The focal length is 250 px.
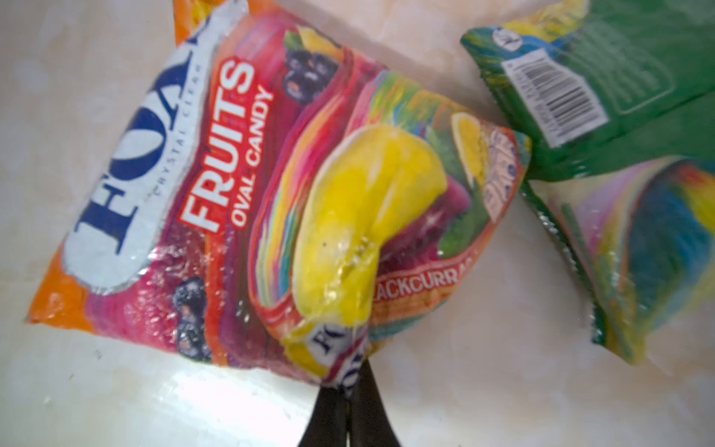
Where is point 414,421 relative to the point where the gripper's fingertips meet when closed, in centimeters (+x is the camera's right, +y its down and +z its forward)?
(2.8, 3.3, 1.4)

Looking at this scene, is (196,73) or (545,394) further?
(545,394)

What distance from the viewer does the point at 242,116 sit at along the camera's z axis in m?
0.075

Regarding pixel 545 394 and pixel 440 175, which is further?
pixel 545 394

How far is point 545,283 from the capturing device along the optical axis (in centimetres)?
11.5

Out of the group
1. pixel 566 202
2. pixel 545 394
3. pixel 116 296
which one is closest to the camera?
pixel 116 296

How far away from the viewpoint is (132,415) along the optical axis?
0.349ft

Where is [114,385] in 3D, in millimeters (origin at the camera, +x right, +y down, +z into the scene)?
(-100, 68, 107)

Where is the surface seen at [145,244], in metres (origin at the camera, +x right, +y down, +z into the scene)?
(-0.056, 0.008, 0.069)

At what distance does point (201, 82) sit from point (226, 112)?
0.012 m

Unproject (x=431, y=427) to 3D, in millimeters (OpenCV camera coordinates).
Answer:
(36, 86, 109)

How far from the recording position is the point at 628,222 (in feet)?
0.281

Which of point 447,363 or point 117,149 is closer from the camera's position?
point 117,149

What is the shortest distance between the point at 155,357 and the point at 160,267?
0.220ft

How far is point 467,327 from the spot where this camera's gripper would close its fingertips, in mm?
56

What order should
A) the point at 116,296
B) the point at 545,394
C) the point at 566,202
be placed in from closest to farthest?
the point at 116,296, the point at 566,202, the point at 545,394

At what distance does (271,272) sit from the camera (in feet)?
0.221

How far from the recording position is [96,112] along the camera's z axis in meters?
0.115

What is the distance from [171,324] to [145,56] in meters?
0.120

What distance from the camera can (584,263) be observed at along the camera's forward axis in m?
0.096

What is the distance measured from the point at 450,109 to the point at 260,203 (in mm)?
68

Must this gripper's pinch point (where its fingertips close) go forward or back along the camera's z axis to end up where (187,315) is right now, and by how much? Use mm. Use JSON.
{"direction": "back", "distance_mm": 26}

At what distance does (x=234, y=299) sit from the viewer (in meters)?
0.069

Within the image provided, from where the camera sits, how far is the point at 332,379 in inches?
2.66

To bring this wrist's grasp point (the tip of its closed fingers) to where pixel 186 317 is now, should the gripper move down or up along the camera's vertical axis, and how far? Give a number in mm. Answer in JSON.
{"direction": "up", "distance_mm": 24}

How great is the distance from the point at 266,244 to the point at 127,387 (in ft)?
0.335

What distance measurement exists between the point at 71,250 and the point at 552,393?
186 mm
